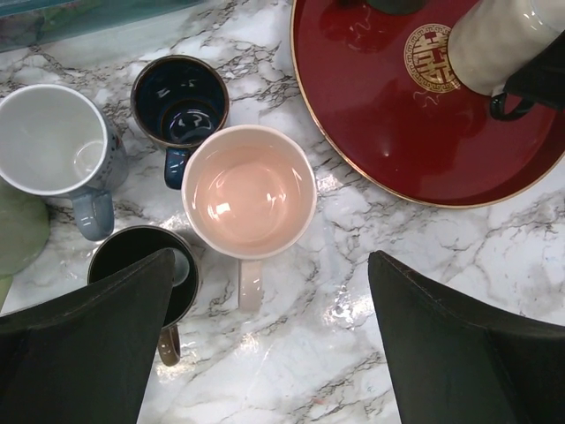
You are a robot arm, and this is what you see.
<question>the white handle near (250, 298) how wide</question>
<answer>1.5 cm</answer>
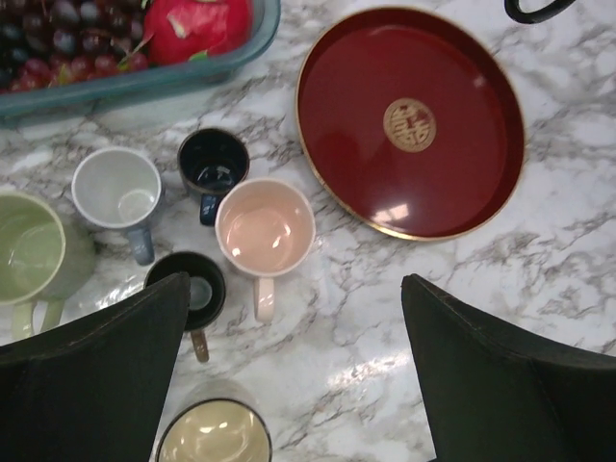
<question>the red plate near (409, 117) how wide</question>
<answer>30.0 cm</answer>
